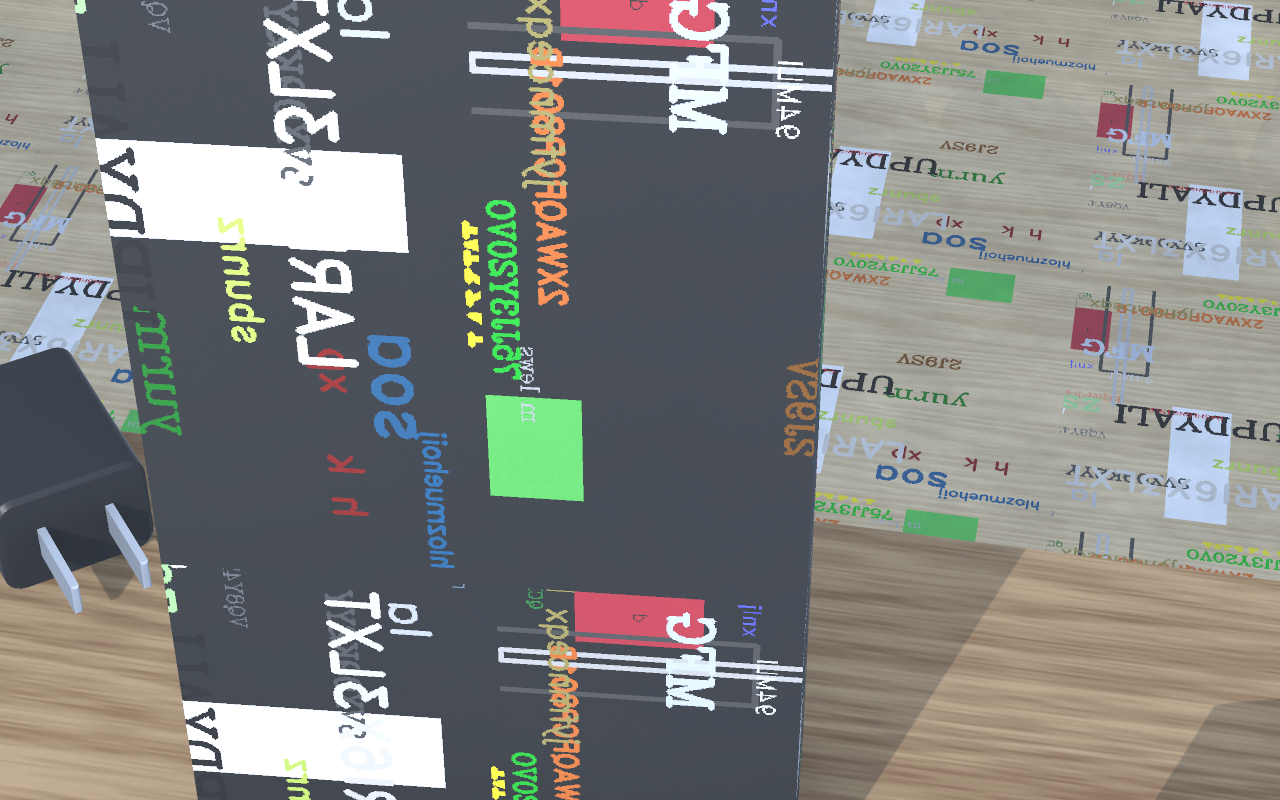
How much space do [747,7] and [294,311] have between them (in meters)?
0.078

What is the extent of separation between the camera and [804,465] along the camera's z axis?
37.8 cm

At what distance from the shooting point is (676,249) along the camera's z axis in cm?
35.7

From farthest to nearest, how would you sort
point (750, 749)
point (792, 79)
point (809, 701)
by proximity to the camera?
point (809, 701) > point (750, 749) > point (792, 79)

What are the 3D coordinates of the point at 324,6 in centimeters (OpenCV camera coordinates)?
(-3.9, -4.8, 33.8)

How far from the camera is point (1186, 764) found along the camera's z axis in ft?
1.521

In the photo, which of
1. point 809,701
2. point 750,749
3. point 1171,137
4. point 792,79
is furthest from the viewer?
point 1171,137

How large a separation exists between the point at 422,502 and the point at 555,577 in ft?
0.074

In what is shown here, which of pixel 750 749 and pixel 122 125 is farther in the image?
pixel 750 749

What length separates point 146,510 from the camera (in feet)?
1.638

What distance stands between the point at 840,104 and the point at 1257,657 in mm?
1582

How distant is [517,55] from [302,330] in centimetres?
5.5

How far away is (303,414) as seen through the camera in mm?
381

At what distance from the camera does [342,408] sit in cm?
38.0

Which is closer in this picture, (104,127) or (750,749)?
(104,127)

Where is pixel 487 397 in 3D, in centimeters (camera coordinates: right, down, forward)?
(-2.1, 0.0, 37.6)

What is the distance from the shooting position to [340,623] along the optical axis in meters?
0.407

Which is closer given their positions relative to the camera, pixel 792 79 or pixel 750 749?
pixel 792 79

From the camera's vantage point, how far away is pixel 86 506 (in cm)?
49.2

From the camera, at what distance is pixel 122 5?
34.1cm

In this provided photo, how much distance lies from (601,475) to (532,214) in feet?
0.147

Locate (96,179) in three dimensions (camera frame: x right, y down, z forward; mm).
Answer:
(-386, -157, 1971)

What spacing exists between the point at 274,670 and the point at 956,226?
1.544 meters
